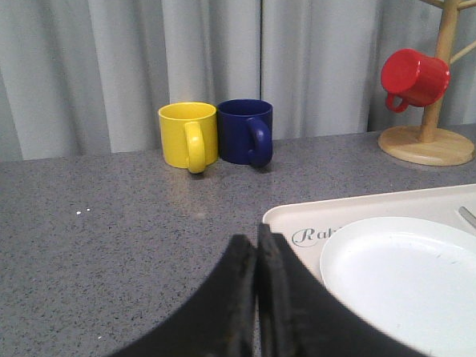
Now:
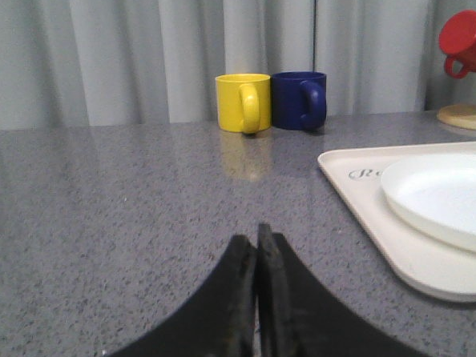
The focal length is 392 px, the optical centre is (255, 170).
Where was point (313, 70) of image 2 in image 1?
[260, 96]
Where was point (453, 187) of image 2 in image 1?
[388, 256]
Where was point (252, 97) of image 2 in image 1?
[196, 138]
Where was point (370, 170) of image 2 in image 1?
[312, 231]
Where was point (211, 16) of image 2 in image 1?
[150, 39]
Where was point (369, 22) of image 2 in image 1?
[314, 47]
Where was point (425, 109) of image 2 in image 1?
[368, 129]
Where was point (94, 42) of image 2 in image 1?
[21, 73]
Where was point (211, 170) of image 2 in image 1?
[155, 232]
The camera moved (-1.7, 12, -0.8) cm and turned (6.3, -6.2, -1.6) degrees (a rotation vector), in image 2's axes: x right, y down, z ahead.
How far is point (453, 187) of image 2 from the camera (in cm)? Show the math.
Match in image 1: (388, 256)
Lens distortion: small
With the camera's turn undone = (388, 256) rotated by (-6.3, 6.2, 1.6) degrees = (439, 312)
Parallax in y = 312 − 187 = 125 px
Pixels from centre = 312 − 170 = 142 px
Depth = (focal length × move down − pixels from centre × move ahead) / parallax = (392 × 12 − 142 × (-0.8)) / 125 = (4704 − (-113.6)) / 125 = 4817.6 / 125 = 38.5 cm
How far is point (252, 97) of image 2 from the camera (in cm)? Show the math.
Match in image 1: (196, 138)
Lens distortion: small
With the camera's turn undone = (196, 138) rotated by (-6.3, 6.2, 1.6) degrees = (239, 180)
Parallax in y = 180 − 97 = 83 px
Pixels from centre = 180 − 170 = 10 px
Depth = (focal length × move down − pixels from centre × move ahead) / parallax = (392 × 12 − 10 × (-0.8)) / 83 = (4704 − (-8)) / 83 = 4712 / 83 = 56.8 cm
